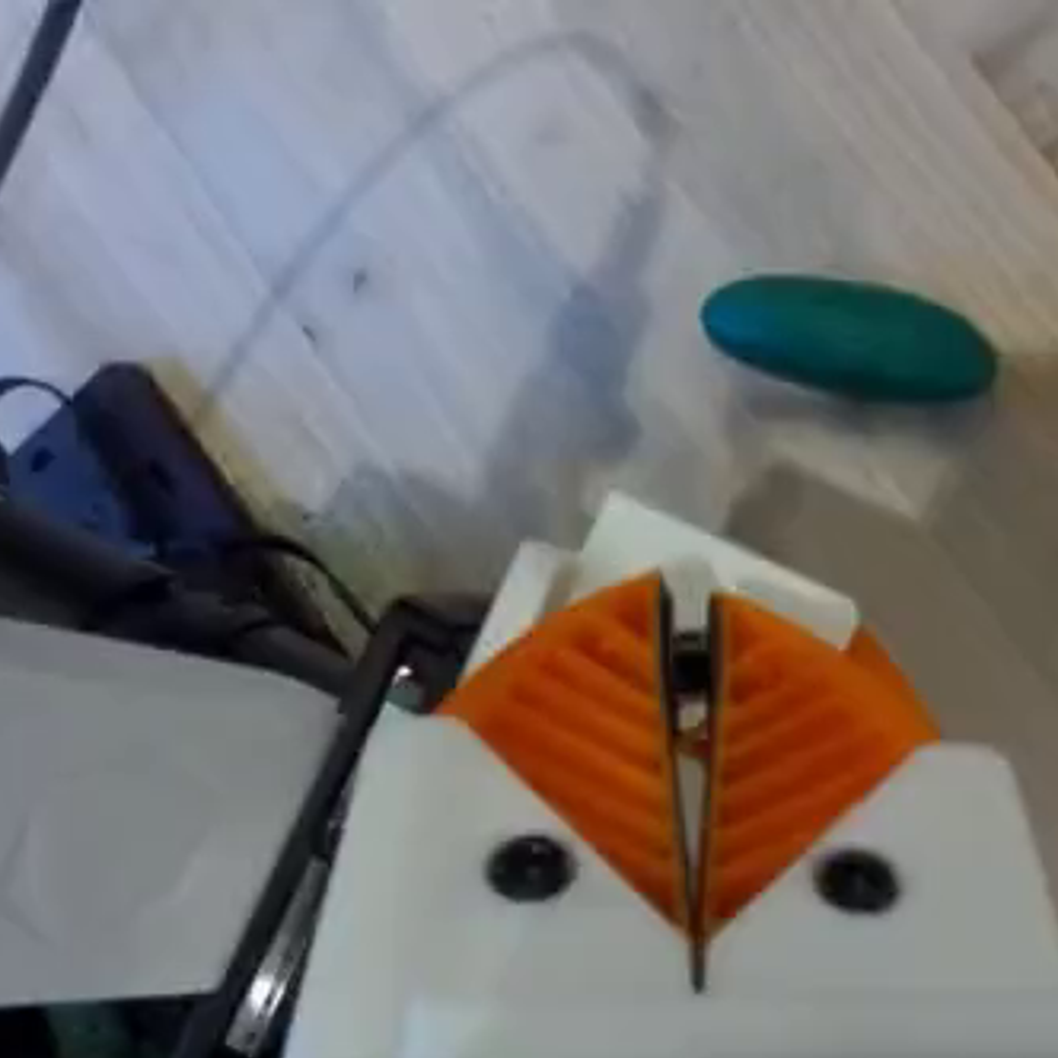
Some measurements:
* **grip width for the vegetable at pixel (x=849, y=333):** 3 centimeters.
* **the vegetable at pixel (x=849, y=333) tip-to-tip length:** 9 centimeters.
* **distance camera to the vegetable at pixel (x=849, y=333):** 34 centimeters.
